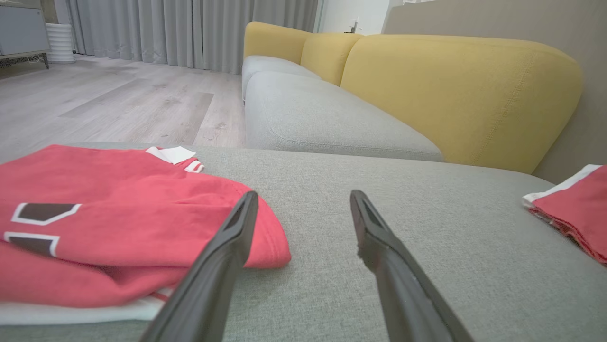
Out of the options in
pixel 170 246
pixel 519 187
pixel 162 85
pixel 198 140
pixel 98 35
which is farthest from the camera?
pixel 98 35

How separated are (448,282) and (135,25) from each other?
392.3 centimetres

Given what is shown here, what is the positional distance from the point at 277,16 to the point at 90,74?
2.29m

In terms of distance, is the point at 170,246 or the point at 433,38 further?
the point at 433,38

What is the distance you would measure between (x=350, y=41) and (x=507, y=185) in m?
1.43

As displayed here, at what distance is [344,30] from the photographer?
2.29 metres

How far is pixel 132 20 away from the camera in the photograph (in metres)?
2.70

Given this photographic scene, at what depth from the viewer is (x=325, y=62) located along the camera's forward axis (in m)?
1.80

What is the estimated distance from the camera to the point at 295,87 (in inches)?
38.95

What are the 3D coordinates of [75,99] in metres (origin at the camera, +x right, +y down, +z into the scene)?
(-1.481, -0.532, 1.421)

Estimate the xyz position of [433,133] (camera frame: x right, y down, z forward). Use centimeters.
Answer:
(44.9, -16.5, 79.7)

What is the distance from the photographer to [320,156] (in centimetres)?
39.6

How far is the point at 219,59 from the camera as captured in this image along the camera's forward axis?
317.0cm

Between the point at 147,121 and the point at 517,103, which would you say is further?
the point at 147,121

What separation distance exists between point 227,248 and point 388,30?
199.2 cm

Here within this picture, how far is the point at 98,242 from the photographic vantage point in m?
0.13

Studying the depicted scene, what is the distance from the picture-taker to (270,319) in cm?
14.6

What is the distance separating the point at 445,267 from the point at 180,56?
3755 millimetres

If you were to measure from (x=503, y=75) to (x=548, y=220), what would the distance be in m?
0.49

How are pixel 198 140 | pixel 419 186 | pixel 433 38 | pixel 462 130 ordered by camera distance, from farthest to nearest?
1. pixel 198 140
2. pixel 433 38
3. pixel 462 130
4. pixel 419 186

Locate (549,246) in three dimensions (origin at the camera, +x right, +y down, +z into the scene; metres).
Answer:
(0.293, 0.078, 0.262)

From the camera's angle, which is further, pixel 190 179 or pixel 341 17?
pixel 341 17

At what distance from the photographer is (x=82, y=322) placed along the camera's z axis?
0.400 feet
